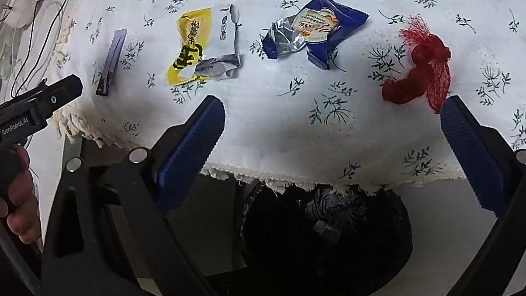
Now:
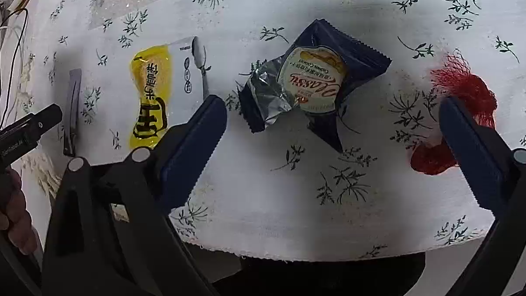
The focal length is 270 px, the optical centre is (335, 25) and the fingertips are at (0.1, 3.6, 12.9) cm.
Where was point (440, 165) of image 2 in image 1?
[405, 94]
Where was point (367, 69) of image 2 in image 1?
[352, 21]
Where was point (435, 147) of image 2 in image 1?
[400, 81]
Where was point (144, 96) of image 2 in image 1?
[186, 41]
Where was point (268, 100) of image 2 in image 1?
[282, 45]
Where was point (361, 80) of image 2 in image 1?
[348, 28]
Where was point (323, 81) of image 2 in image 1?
[320, 25]
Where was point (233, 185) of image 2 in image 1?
[246, 107]
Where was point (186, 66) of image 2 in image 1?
[223, 21]
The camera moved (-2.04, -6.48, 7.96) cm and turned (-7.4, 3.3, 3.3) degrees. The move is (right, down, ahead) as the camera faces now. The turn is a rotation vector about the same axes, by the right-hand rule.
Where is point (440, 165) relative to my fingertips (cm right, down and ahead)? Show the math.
Match in image 1: (405, 94)
Lens distortion: too large to triangulate
Depth ~ 15.3 cm
Right of the camera ~ 7.0 cm
Down from the camera ~ 9.3 cm
From the fingertips = (right, down, depth) - fingertips = (7.0, 9.3, 15.3) - (0.1, 3.6, 12.9) = (6.9, 5.7, 2.4) cm
Is that point where the fingertips would close? no
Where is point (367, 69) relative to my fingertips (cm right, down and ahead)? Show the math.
Match in image 1: (352, 21)
Lens distortion: small
Corrected for the turn = (352, 21) rotated by (7.4, -3.3, -3.3) degrees = (335, -15)
Shift in y = -15 - 69 = -84 px
Pixels from centre = -15 - 25 = -40 px
Depth = (focal length * move down - pixels from centre * move ahead) / shift = (270 * (-6.48) - (-40) * 7.96) / (-84) = (-1749.6 - (-318.4)) / (-84) = -1431.2 / (-84) = 17.0 cm
Right of the camera = (x - centre x) * depth / focal length = (367 - 335) * 17.0 / 270 = 2.0 cm
Down from the camera = (y - centre y) * depth / focal length = (69 - 25) * 17.0 / 270 = 2.8 cm
From the fingertips = (right, down, depth) - fingertips = (2.0, 2.8, 17.0) - (0.1, 3.6, 12.9) = (1.9, -0.8, 4.1) cm
Is that point where the fingertips would close? no
